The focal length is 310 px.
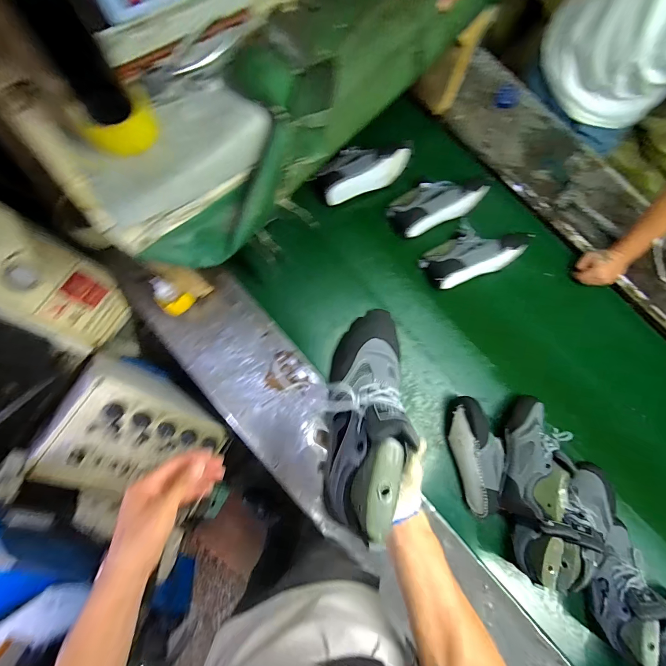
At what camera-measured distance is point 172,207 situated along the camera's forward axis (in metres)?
0.486

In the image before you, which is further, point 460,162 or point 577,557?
point 460,162

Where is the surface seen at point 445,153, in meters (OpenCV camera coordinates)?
(0.338, -0.539, 0.936)

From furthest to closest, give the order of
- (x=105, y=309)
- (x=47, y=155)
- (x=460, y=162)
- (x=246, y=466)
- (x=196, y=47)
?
(x=246, y=466) > (x=460, y=162) > (x=105, y=309) > (x=196, y=47) > (x=47, y=155)

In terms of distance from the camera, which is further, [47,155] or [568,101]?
[568,101]

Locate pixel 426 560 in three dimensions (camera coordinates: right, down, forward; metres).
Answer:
(0.122, 0.298, 0.407)

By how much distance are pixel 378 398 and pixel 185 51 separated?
60.1cm

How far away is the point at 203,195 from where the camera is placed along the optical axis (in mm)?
508

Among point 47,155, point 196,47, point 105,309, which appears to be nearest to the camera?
point 47,155

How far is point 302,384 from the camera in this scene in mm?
758

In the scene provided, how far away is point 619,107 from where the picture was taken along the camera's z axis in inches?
31.46

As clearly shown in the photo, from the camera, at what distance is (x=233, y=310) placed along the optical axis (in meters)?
0.782

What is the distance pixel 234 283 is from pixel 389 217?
0.452 metres

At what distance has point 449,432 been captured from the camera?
30.58 inches

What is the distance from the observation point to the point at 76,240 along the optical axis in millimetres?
752

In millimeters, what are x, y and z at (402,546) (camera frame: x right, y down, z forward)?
(95, 290, 424)

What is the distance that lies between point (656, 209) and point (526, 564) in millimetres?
857

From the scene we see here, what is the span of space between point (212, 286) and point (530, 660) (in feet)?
3.606

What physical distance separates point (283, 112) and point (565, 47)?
0.842m

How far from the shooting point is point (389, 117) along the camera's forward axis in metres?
0.912

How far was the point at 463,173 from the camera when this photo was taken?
926 millimetres

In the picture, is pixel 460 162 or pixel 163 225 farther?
pixel 460 162

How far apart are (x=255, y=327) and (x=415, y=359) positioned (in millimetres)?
427
